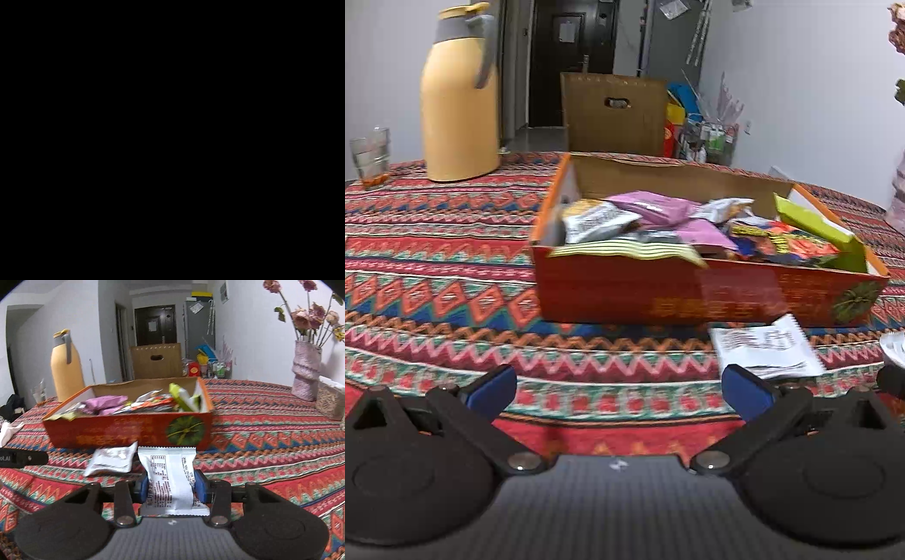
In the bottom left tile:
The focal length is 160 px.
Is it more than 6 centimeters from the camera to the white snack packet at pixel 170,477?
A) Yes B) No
A
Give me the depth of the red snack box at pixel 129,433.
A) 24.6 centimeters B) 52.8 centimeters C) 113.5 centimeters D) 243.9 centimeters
A
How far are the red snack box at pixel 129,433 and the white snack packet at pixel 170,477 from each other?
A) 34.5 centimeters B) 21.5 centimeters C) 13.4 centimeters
C
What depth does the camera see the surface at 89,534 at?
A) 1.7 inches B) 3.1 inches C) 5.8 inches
A
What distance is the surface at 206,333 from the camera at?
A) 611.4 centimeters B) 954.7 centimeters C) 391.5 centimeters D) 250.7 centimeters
D
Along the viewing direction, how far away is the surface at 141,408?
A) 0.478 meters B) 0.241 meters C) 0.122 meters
B
